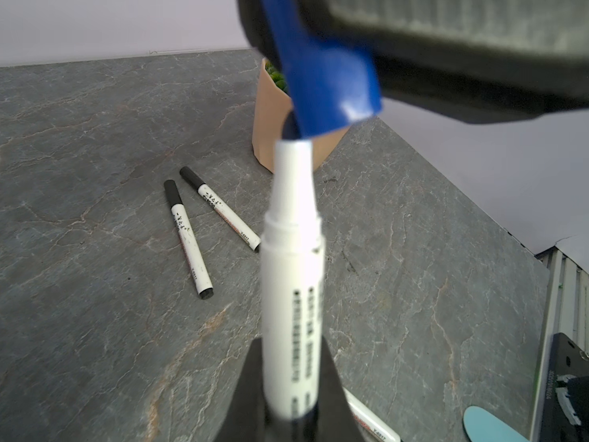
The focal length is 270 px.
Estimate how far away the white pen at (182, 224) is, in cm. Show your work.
Real size ≈ 13.5 cm
Endpoints: (166, 180), (208, 297)
Apparent size = √((208 − 166)² + (297 − 180)²) = 124 px
Distance from the camera = focal length × real size / apparent size = 270 × 13.5 / 124 = 29.4 cm
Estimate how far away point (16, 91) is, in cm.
33.0
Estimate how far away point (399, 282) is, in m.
0.354
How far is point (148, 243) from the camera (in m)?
0.277
